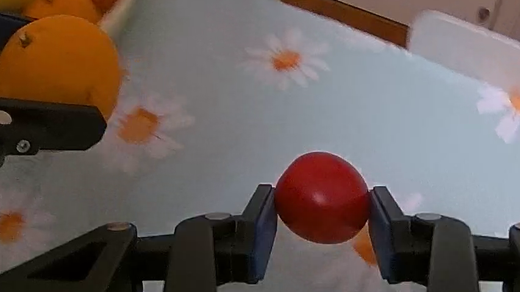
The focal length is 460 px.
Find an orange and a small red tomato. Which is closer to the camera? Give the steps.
Orange: at (60, 56), depth: about 15.4 cm
Small red tomato: at (320, 194), depth: about 13.3 cm
Depths: 13.3 < 15.4
Closer: small red tomato
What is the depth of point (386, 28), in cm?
144.8
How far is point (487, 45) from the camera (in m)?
0.256
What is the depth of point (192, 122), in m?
0.259
